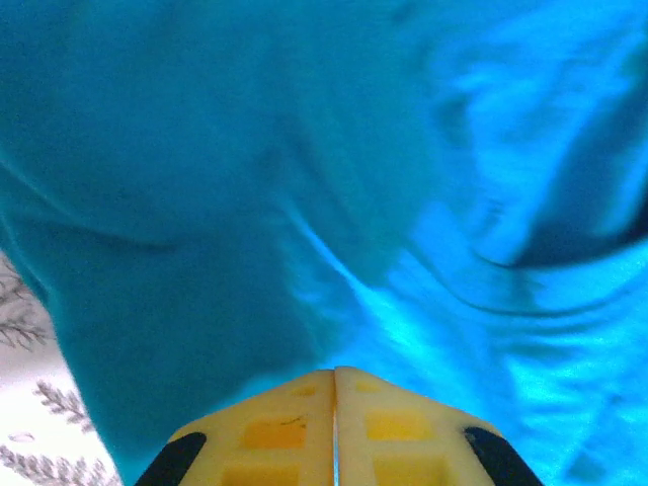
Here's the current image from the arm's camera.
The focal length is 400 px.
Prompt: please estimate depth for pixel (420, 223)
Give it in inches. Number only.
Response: 4.5

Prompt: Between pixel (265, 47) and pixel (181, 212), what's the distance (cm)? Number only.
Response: 4.5

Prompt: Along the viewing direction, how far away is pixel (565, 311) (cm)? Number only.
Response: 13.0

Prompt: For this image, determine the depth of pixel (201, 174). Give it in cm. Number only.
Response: 9.7

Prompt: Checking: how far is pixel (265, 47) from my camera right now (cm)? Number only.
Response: 9.4

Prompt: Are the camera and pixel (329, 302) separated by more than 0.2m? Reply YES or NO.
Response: NO.

